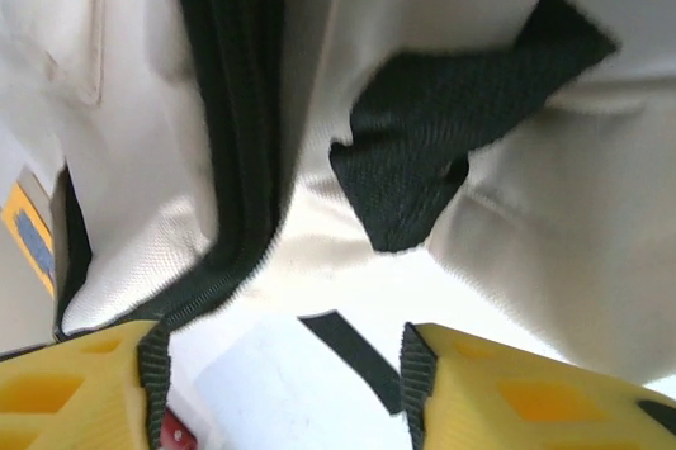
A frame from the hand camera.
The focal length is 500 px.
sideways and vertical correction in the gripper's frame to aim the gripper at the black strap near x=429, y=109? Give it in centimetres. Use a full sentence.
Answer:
In the end effector's frame, pointing the fingers straight at the black strap near x=429, y=109 calls for a shift of 2.4 cm right and 4.3 cm up.
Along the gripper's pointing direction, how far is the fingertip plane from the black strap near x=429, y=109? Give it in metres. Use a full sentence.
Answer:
Counting only the direction the gripper points, the black strap near x=429, y=109 is ahead of the jaw tips by 0.011 m.
